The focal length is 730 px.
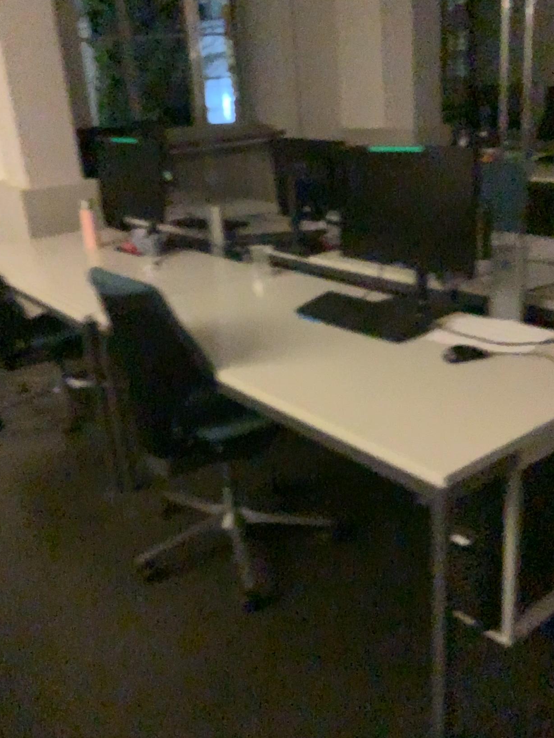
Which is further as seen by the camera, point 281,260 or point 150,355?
point 281,260

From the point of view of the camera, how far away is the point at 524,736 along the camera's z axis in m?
1.67

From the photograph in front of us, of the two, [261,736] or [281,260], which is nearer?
[261,736]

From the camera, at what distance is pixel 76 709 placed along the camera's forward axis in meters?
1.86

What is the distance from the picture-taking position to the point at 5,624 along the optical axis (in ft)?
7.14

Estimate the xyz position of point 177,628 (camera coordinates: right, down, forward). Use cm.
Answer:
(-29, 74, 209)

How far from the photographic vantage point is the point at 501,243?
2.76m

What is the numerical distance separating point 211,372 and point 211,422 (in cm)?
33

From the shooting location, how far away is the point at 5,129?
164 inches

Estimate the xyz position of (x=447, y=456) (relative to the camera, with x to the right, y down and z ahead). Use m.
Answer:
(0.34, 0.18, 1.46)

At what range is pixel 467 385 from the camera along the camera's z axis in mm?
1753

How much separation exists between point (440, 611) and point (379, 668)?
0.92 ft

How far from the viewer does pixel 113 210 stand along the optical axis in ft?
12.0

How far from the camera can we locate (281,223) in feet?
12.1

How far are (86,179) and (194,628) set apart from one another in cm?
305

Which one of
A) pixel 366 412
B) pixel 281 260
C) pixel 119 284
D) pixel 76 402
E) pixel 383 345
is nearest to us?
pixel 366 412

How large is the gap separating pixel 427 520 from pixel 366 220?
95 centimetres

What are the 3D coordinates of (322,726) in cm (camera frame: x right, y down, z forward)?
(11, 85, 174)

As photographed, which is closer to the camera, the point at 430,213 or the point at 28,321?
the point at 430,213

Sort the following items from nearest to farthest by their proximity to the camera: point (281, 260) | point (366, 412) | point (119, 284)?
point (366, 412) < point (119, 284) < point (281, 260)

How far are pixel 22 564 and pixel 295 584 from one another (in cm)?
94

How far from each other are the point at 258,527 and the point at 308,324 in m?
0.73

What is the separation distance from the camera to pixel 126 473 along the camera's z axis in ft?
9.41
